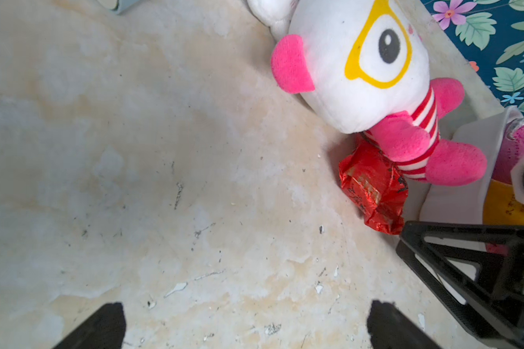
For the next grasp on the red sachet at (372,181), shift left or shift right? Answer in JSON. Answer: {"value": "right"}
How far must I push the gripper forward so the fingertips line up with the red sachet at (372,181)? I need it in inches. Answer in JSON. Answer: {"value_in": 5.3}
